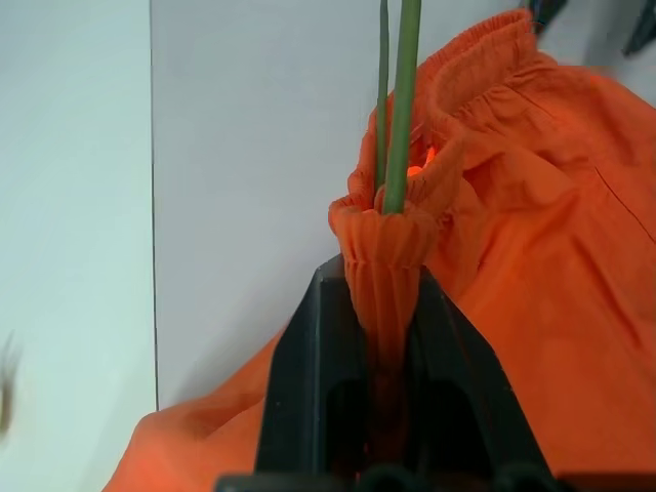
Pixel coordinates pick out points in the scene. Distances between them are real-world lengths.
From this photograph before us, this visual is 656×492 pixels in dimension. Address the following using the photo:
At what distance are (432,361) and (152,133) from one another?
1.248 feet

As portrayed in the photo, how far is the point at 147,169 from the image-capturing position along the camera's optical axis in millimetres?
363

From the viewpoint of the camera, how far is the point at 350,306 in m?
0.07

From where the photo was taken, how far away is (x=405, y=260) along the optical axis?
0.06 metres

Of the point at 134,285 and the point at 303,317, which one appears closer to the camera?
the point at 303,317

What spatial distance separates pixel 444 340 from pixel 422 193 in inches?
1.23

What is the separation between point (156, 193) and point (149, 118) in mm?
82

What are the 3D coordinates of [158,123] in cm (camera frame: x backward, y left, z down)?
(-37.4, 15.7, -11.5)

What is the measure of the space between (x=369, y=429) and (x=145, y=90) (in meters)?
0.42

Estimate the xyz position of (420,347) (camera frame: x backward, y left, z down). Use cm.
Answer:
(-6.1, -1.4, 1.5)

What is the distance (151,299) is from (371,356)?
295mm

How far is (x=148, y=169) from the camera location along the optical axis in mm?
363

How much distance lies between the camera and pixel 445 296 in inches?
2.73

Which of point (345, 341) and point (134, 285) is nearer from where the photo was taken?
point (345, 341)

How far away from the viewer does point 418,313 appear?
66 mm

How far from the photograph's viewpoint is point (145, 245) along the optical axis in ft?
1.11

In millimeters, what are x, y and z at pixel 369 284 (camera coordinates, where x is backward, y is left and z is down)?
(-64, -7, 6)

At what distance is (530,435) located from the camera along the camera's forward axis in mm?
58

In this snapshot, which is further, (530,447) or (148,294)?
(148,294)

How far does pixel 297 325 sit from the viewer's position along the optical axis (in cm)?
6.6
